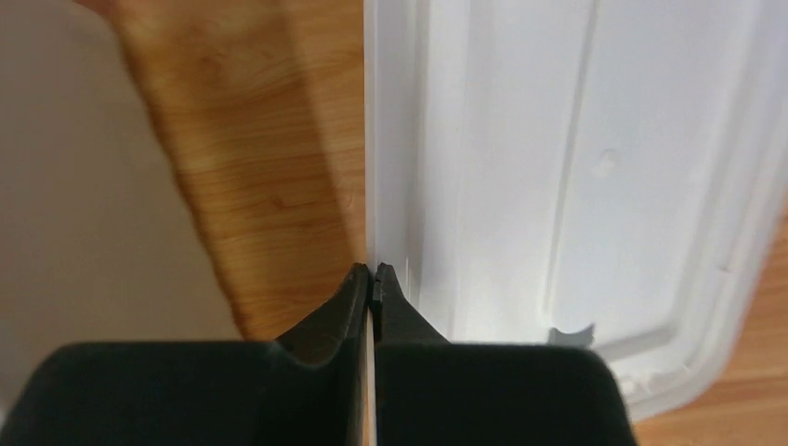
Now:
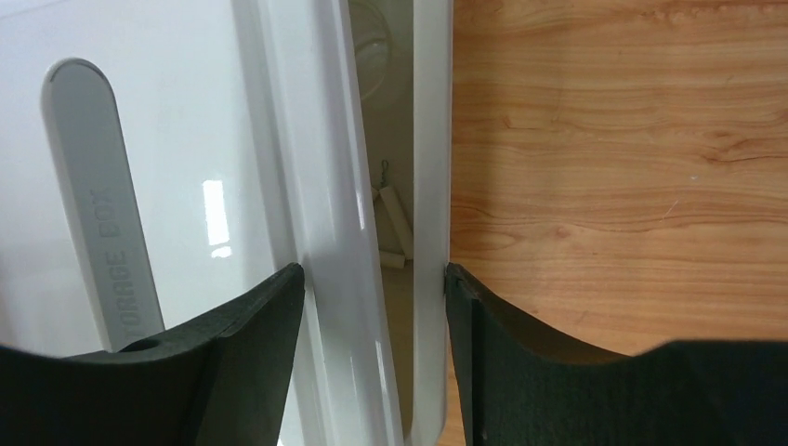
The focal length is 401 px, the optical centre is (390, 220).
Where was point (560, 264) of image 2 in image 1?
hidden
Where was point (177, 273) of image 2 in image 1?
out of view
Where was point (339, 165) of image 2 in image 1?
out of view
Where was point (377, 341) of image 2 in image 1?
out of view
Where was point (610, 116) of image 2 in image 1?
hidden
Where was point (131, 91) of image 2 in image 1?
out of view
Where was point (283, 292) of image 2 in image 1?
on the gripper
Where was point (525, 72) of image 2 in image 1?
[278, 142]
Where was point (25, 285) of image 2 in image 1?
out of view
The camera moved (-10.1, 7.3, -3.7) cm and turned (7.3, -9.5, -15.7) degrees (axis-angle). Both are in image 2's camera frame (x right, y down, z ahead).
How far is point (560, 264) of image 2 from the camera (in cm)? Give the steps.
In image 1: hidden, so can't triangulate
Estimated depth ≈ 27.4 cm
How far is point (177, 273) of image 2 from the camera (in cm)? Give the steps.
In image 1: out of view, so can't triangulate
Estimated depth ≈ 15.9 cm
